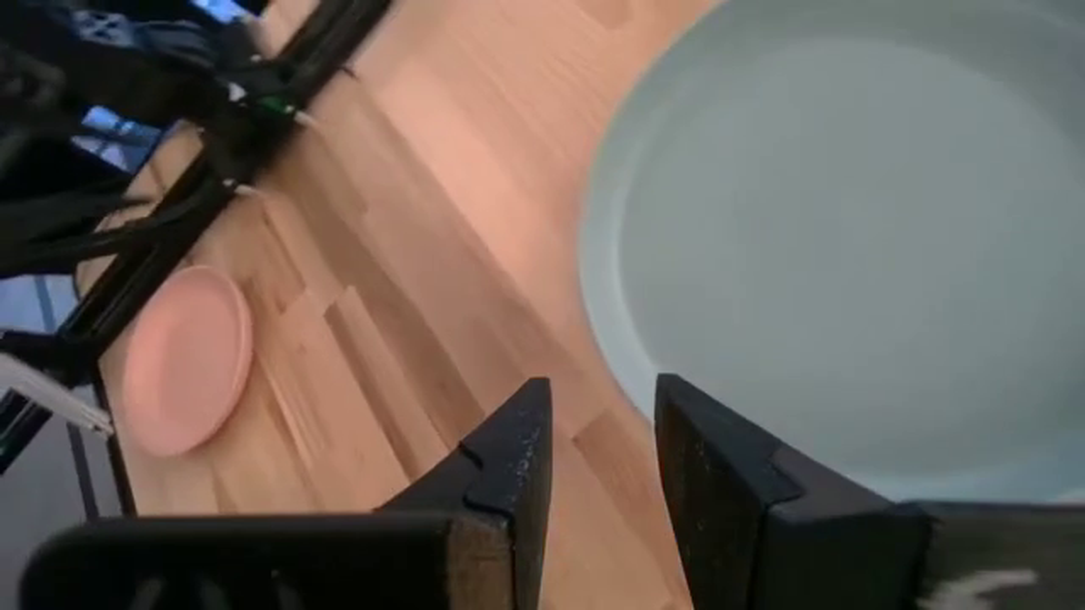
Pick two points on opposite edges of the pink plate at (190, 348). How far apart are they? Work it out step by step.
Actual size ≈ 19.9 cm
Opposite edges: (161, 454), (213, 270)
Apparent size = √((213 - 161)² + (454 - 270)²) = 191 px
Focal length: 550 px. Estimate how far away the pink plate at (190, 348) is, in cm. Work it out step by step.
Depth = focal length × actual size / apparent size = 550 × 19.9 / 191 = 57.3 cm
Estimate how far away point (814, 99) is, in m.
0.200
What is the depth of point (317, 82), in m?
0.595
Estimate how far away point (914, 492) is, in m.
0.162
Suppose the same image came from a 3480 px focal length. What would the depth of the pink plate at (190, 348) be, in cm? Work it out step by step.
Depth = focal length × actual size / apparent size = 3480 × 19.9 / 191 = 362.6 cm
